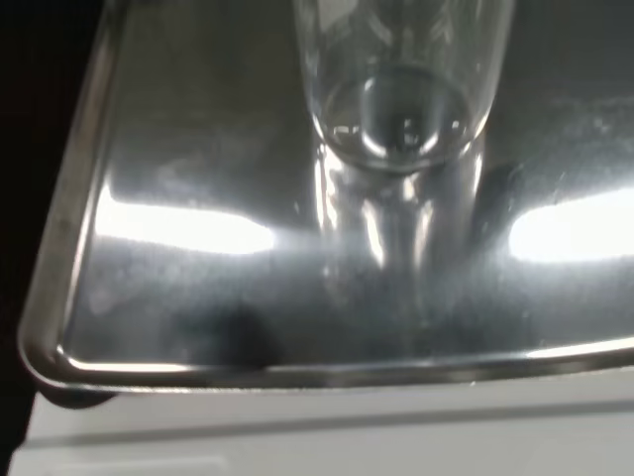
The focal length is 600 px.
[INFO] pan (x, y): (178,297)
[INFO] white balance housing (x, y): (327,436)
[INFO] the point at (414,126) camera range: 164mm
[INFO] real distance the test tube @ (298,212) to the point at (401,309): not in view
